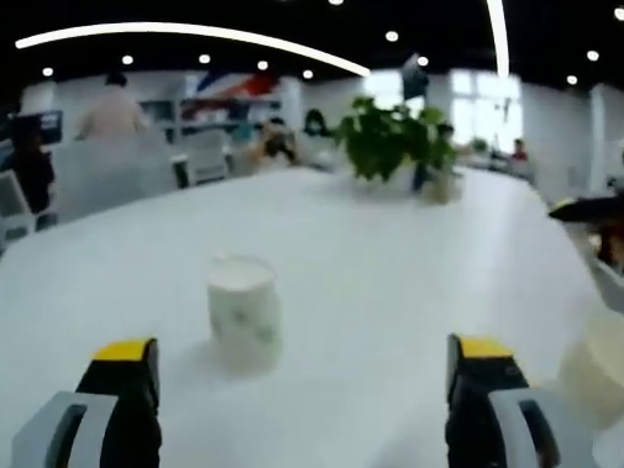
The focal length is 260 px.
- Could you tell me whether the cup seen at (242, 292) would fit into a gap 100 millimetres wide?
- Yes.
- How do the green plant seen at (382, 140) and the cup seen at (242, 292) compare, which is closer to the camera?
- It's the cup.
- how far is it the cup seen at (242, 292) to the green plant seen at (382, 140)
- Around 61.7 centimetres.
